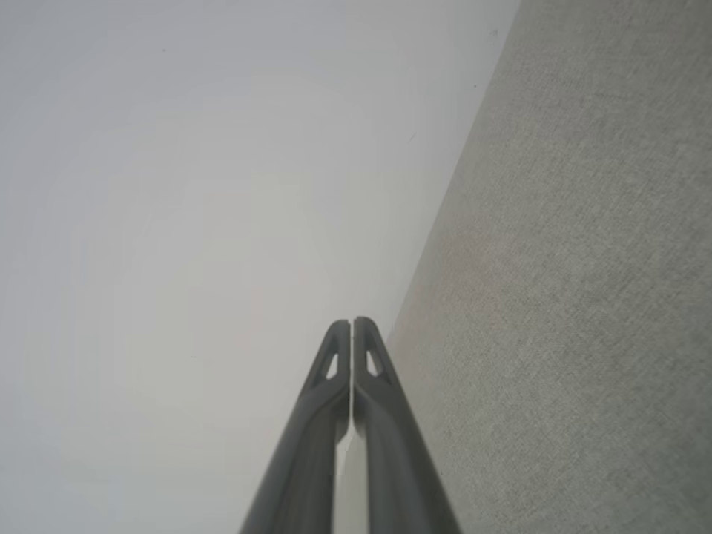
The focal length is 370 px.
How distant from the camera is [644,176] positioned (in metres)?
0.161

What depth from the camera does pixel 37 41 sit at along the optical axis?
1.265 ft

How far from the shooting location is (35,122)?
0.419 m

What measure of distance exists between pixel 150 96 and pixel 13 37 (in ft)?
0.507

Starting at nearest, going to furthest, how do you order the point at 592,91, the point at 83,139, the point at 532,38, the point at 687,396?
the point at 687,396
the point at 592,91
the point at 532,38
the point at 83,139

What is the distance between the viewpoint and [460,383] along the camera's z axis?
277mm

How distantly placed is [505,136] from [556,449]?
222mm

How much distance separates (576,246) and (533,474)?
0.123 m

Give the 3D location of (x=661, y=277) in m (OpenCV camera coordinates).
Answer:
(0.122, 0.004, 0.147)

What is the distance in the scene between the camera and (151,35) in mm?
409

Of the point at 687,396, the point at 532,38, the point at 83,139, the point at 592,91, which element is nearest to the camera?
the point at 687,396

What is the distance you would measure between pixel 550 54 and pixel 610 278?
0.174 meters

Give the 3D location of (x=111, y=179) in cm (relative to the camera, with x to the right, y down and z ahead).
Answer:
(-32.1, -11.6, 46.5)

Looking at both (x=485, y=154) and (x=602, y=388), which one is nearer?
(x=602, y=388)

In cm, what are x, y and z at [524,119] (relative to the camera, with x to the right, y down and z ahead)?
(12.3, -10.7, 26.6)

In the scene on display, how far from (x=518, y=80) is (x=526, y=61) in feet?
0.047

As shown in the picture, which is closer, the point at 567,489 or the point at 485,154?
the point at 567,489

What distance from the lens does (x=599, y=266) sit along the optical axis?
0.575 ft

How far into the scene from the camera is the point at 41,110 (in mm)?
415

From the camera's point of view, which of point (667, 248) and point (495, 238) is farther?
point (495, 238)

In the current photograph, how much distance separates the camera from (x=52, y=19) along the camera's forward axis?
1.252ft

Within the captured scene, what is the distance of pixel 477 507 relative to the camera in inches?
9.32

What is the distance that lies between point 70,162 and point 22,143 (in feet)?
0.186
